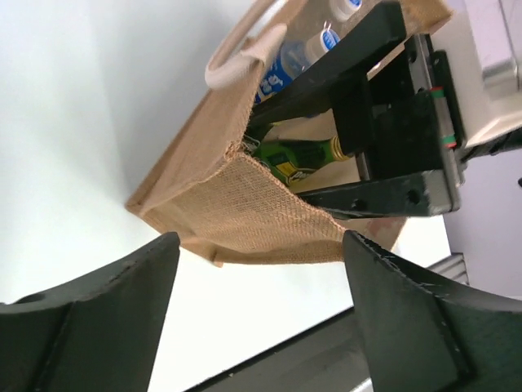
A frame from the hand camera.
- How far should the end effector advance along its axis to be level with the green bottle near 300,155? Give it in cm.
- 19 cm ahead.
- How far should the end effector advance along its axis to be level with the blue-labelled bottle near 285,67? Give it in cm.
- 23 cm ahead.
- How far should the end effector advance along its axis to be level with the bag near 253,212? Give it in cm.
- 6 cm ahead.
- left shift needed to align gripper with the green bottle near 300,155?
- No.
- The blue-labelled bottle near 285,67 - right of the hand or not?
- Yes.
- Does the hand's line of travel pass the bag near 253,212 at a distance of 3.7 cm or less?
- No.
